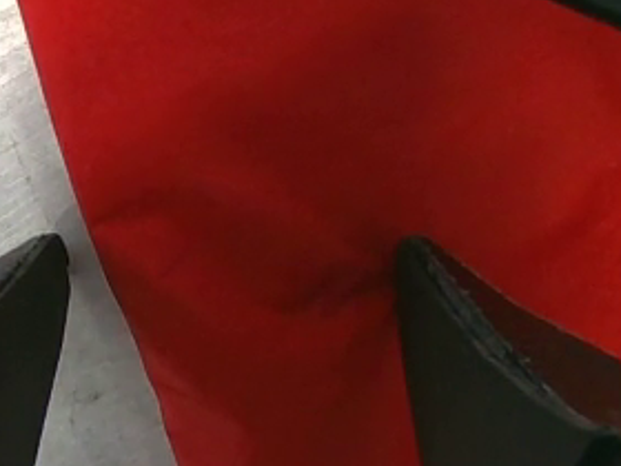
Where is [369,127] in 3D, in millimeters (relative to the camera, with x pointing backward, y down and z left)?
(-139, -17, -9)

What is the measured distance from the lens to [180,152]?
13.4cm

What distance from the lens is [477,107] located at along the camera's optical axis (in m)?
0.142

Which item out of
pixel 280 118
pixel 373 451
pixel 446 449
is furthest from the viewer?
pixel 373 451

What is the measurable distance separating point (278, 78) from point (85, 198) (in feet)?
0.118

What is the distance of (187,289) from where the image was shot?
14.0 cm

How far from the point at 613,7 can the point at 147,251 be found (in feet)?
0.252

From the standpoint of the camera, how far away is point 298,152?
138 millimetres

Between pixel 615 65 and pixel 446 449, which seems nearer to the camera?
pixel 446 449

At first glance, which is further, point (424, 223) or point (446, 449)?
point (424, 223)

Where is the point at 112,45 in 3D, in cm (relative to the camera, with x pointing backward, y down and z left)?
(-12.8, -2.8, 3.0)

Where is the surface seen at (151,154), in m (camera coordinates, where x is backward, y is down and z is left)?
(-0.134, -0.012, 0.025)

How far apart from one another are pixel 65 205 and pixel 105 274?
0.055 feet

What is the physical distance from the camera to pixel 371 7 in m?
0.133

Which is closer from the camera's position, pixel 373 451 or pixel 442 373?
pixel 442 373

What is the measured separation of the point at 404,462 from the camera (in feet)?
0.529

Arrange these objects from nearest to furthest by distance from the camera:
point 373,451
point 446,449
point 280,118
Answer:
point 446,449
point 280,118
point 373,451

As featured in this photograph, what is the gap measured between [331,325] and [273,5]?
54 mm

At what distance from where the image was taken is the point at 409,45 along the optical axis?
13.6 centimetres

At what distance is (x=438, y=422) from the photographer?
0.389 ft

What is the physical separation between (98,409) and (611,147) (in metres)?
0.102

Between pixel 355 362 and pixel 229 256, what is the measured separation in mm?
30

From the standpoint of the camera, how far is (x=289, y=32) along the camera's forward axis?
0.132 metres
